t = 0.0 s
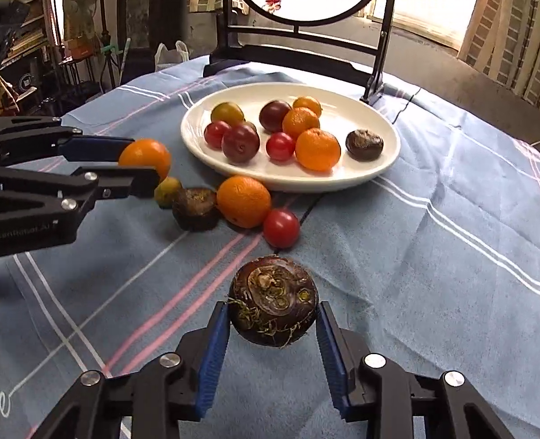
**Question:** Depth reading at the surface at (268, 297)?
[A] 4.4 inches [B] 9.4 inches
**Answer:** A

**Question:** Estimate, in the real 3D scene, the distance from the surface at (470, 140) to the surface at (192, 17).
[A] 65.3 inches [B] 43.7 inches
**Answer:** A

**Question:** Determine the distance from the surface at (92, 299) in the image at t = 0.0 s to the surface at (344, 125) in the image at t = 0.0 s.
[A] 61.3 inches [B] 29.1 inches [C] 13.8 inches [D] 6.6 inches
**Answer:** C

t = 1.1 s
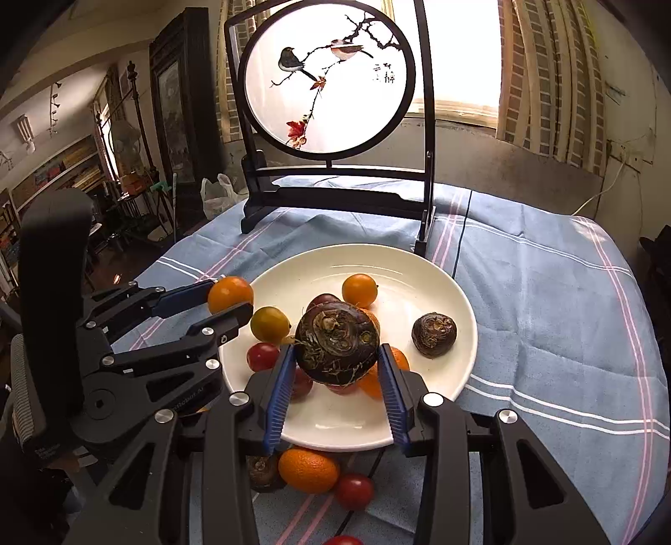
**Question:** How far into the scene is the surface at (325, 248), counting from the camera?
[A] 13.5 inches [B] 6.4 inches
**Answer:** A

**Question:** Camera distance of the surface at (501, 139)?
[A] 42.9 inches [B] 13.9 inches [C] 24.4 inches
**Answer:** C

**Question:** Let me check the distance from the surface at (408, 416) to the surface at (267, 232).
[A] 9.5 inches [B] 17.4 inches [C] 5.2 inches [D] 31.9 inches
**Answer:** B

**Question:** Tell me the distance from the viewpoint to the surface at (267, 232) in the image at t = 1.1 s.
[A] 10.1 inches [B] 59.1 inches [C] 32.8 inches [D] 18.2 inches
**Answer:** D

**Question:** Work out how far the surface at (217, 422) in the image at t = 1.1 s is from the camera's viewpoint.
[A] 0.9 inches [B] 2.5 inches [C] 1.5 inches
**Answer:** B

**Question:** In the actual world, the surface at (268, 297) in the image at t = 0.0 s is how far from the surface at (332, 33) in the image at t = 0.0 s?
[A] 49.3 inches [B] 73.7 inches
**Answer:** A

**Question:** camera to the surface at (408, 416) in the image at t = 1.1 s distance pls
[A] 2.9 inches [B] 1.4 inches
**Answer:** A

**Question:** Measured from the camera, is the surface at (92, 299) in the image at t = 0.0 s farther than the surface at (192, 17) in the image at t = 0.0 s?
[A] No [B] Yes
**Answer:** A

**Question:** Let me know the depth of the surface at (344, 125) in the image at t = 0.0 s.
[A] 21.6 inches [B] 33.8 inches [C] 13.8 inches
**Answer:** C

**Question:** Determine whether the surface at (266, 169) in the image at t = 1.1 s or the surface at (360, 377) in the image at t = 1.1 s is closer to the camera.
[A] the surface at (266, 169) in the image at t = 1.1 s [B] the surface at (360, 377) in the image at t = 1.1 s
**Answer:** B

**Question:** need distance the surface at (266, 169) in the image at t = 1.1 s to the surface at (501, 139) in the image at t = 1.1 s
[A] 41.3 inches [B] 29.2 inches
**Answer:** B

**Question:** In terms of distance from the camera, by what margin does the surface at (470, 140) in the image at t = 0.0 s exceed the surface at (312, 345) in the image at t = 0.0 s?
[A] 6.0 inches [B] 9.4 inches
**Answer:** B

